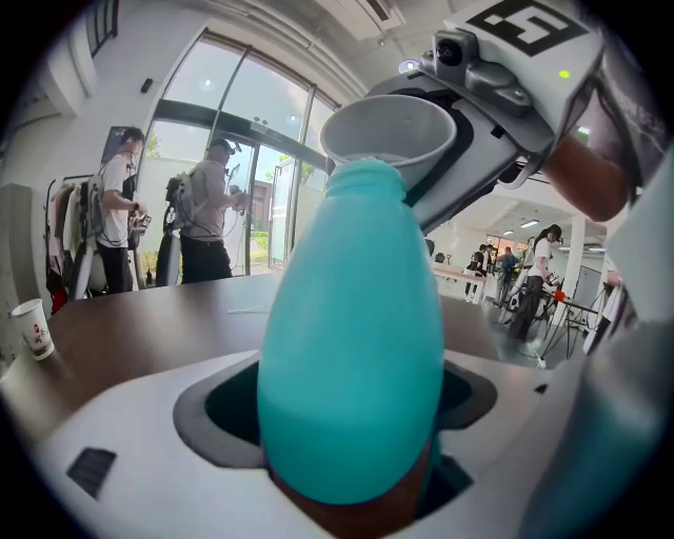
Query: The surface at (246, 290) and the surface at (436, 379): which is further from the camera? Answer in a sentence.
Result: Seen from the camera, of the surface at (246, 290) and the surface at (436, 379) the further one is the surface at (246, 290).
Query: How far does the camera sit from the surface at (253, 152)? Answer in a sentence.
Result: In camera coordinates, the surface at (253, 152) has a depth of 6.5 ft.
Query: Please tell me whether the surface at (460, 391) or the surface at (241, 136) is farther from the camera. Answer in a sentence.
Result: In terms of distance to the camera, between the surface at (460, 391) and the surface at (241, 136) the larger belongs to the surface at (241, 136).
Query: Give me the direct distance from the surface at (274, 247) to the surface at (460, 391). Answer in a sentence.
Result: The distance separating the surface at (274, 247) and the surface at (460, 391) is roughly 10.7 ft.
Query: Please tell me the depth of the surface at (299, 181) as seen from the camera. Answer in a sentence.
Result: Measured from the camera, the surface at (299, 181) is 9.0 ft away.
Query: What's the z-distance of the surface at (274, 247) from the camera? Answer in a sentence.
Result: The surface at (274, 247) has a depth from the camera of 9.8 ft.
